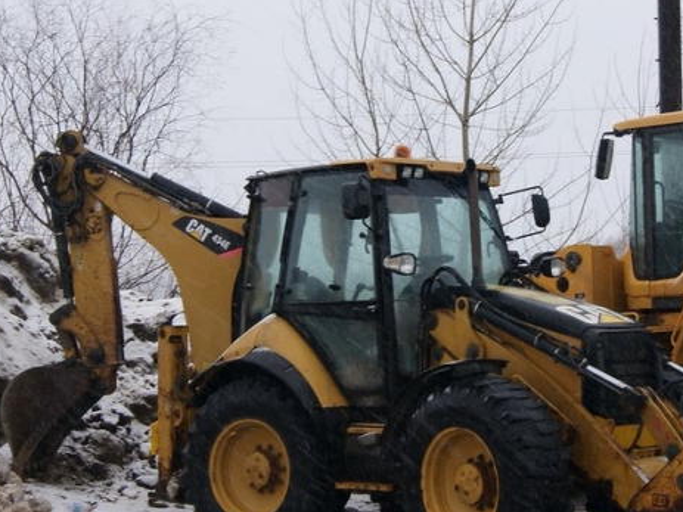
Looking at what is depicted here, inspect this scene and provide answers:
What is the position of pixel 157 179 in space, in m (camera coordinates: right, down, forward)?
(-1.31, -0.55, 11.13)

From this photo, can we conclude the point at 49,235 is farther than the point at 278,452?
Yes

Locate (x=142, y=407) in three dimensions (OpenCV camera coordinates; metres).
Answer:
(-1.57, 1.20, 12.45)

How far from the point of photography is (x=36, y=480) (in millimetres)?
11131

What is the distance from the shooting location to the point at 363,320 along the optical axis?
31.2 ft

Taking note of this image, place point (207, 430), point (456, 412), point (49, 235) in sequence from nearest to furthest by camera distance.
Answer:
1. point (456, 412)
2. point (207, 430)
3. point (49, 235)

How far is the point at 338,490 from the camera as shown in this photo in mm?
9435

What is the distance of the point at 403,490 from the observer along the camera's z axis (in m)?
8.70

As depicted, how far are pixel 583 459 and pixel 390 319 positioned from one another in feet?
5.04

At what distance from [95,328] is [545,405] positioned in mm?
4123

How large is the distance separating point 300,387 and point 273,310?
719mm

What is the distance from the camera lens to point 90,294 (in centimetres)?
1125

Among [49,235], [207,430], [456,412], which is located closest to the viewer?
[456,412]

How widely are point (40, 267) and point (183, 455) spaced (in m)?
3.72

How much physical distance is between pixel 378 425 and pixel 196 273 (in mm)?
2116

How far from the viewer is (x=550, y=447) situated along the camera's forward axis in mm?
8033

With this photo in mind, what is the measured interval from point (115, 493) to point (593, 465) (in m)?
4.11

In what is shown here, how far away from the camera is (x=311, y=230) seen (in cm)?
992

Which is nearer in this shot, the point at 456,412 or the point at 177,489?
the point at 456,412

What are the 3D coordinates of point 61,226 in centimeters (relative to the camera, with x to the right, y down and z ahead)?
(-202, -22, 1136)

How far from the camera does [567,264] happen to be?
11.6 m

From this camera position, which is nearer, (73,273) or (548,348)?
(548,348)

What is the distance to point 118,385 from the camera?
40.8 feet
